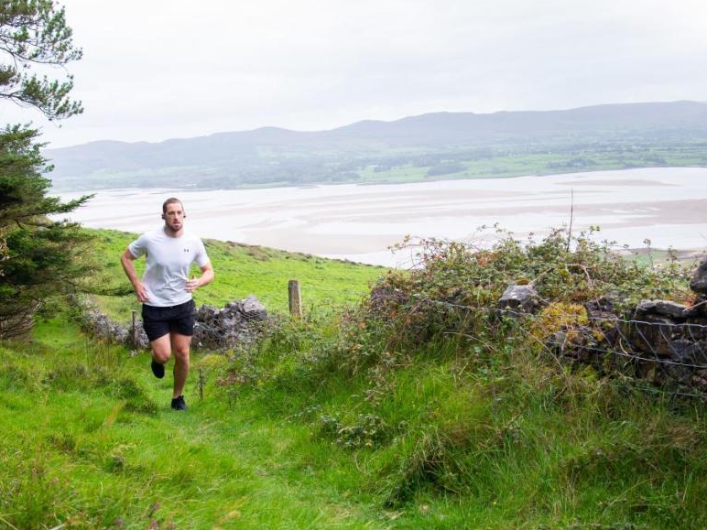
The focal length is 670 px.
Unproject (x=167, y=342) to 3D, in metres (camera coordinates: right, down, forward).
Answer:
(-2.41, 1.01, 8.43)

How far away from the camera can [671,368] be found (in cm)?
556

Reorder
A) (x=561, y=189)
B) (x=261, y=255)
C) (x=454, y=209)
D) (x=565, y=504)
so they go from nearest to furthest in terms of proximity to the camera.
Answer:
(x=565, y=504) → (x=261, y=255) → (x=454, y=209) → (x=561, y=189)

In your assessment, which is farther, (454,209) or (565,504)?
(454,209)

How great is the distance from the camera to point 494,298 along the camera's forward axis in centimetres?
762

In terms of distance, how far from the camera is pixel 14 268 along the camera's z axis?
16370 millimetres

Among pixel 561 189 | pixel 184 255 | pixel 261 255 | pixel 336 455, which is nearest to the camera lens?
pixel 336 455

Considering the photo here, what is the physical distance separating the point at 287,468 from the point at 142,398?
10.4ft

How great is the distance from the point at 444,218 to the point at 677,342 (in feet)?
174

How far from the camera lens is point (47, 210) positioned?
58.0 ft

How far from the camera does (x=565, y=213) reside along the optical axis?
1914 inches

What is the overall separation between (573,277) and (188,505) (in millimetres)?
4985

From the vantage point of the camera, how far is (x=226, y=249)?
44331 mm

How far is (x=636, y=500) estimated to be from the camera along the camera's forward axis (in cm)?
459

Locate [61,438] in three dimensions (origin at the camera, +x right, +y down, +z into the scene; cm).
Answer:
(-244, 146, 537)

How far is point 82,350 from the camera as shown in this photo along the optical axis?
612 inches

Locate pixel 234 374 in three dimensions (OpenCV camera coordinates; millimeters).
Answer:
(-1808, 1672, 9989)

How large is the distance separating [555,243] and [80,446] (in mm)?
5986

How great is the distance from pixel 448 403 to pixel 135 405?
4.01 metres

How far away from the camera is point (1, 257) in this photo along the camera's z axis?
1517 centimetres

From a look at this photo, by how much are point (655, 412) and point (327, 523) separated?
104 inches

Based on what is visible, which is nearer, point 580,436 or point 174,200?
point 580,436

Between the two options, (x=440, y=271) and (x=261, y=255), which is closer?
(x=440, y=271)
